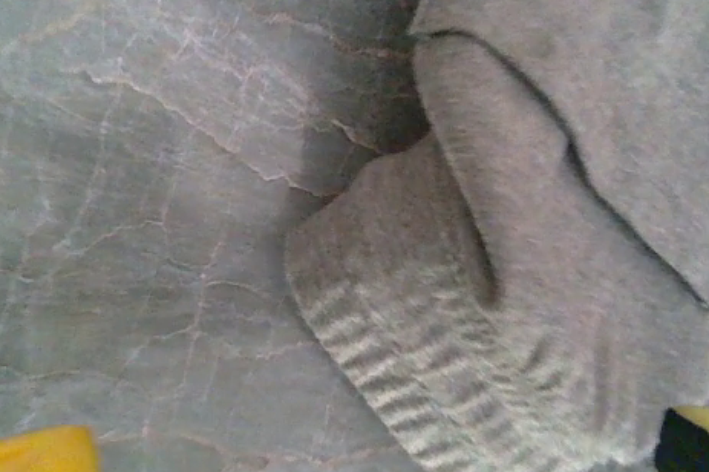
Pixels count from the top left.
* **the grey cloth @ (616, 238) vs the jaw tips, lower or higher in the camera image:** higher
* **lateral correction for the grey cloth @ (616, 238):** right
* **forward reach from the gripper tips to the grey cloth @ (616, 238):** 8.1 centimeters
